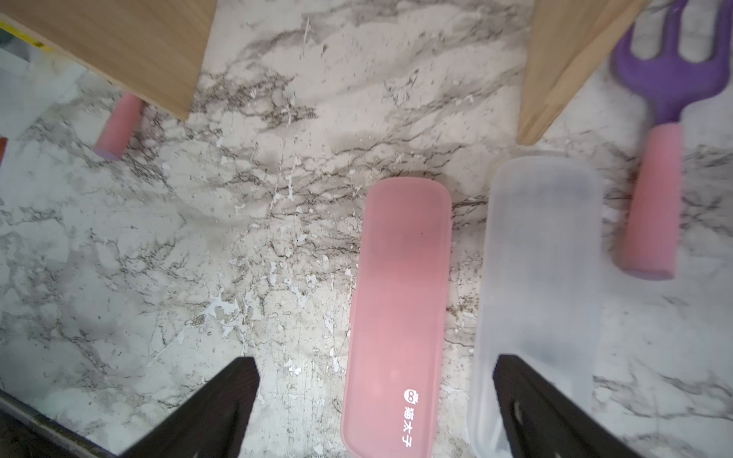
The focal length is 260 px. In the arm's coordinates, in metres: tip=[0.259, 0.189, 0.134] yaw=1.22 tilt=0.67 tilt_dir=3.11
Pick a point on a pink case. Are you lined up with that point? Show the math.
Pink case: pixel (401, 294)
Where the gripper would land if lowered straight down: (410, 319)
Gap right in the picture ≈ -0.008 m
Gap up in the picture ≈ 0.018 m
Picture right, in the arm's axes = (cos(yaw), sin(yaw)) = (cos(1.22), sin(1.22)) = (0.344, 0.939)
Picture up, in the arm's axes = (-sin(yaw), cos(yaw)) = (-0.939, 0.344)
Move = gap right × picture right + gap up × picture up = -0.008 × (0.344, 0.939) + 0.018 × (-0.939, 0.344) = (-0.020, -0.001) m
Goal = tip + move = (0.259, 0.189) + (-0.020, -0.001) = (0.239, 0.188) m
Length of the move = √((-0.020)² + (-0.001)²) = 0.02002 m
Lined up (within 0.02 m)? 0.02002 ≥ 0.02, so no
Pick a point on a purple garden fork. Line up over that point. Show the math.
Purple garden fork: pixel (665, 89)
Where the gripper would land if lowered straight down: (410, 319)
Gap right in the picture ≈ 0.190 m
Gap up in the picture ≈ 0.163 m
Picture right, in the arm's axes = (cos(yaw), sin(yaw)) = (cos(1.22), sin(1.22)) = (0.344, 0.939)
Picture up, in the arm's axes = (-sin(yaw), cos(yaw)) = (-0.939, 0.344)
Move = gap right × picture right + gap up × picture up = 0.190 × (0.344, 0.939) + 0.163 × (-0.939, 0.344) = (-0.088, 0.234) m
Goal = tip + move = (0.259, 0.189) + (-0.088, 0.234) = (0.171, 0.423) m
Length of the move = √((-0.088)² + 0.234²) = 0.250 m
Lined up before the move (within 0.02 m)? 0.250 ≥ 0.02, so no
